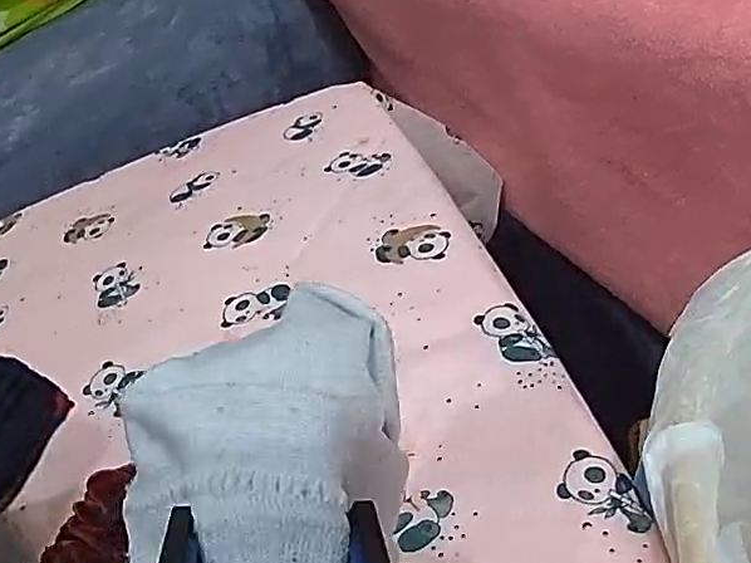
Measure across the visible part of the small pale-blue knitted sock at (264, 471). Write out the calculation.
Physical span ≈ 4.5 cm
Edge pixels: (136, 476), (404, 466)
Apparent span = √((404 − 136)² + (476 − 466)²) = 268 px
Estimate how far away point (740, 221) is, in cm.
37.2
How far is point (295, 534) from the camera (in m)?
0.107
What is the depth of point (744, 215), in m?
0.367
